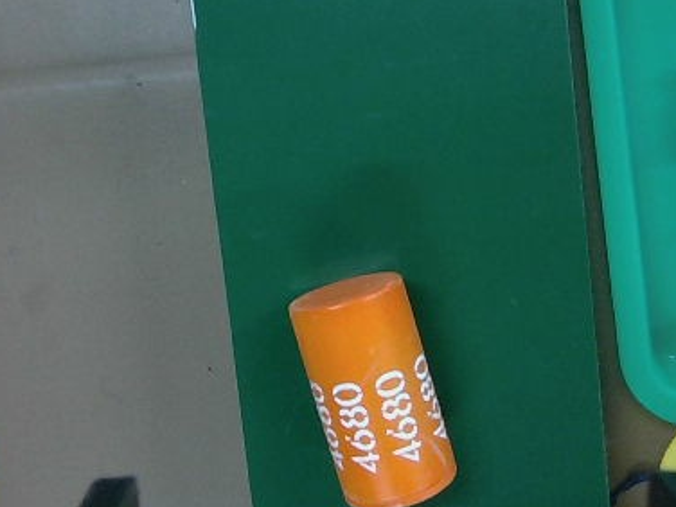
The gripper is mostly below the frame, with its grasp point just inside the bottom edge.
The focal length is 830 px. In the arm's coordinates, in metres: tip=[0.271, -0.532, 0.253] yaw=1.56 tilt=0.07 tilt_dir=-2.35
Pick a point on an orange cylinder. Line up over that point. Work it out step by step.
Orange cylinder: at (369, 376)
Where the gripper would land: (382, 330)
Offset right in the image ≈ -0.005 m
Offset up in the image ≈ -0.017 m
Image right, in the arm's axes = (cos(yaw), sin(yaw)) = (cos(1.56), sin(1.56)) = (0.011, 1.000)
Image up, in the arm's axes = (-sin(yaw), cos(yaw)) = (-1.000, 0.011)
Move = offset right × image right + offset up × image up = -0.005 × (0.011, 1.000) + (-0.017) × (-1.000, 0.011) = (0.017, -0.005) m
Target = tip + move = (0.271, -0.532) + (0.017, -0.005) = (0.288, -0.537) m
Length of the move = √(0.017² + (-0.005)²) = 0.018 m
Lined up before moving (within 0.02 m)? 0.018 < 0.02, so yes
